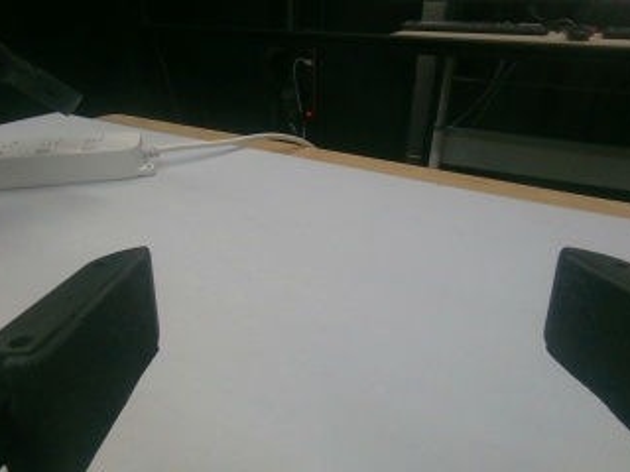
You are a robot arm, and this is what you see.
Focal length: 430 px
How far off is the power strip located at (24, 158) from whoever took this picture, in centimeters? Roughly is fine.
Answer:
Around 40 cm.
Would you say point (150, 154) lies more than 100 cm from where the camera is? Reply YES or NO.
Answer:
NO.
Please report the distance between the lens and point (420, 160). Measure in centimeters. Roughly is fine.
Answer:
Depth: 194 cm.
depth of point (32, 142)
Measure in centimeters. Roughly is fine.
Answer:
Roughly 43 cm.
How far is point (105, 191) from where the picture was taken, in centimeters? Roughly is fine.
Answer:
The depth is 40 cm.
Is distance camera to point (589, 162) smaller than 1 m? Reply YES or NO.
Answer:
NO.
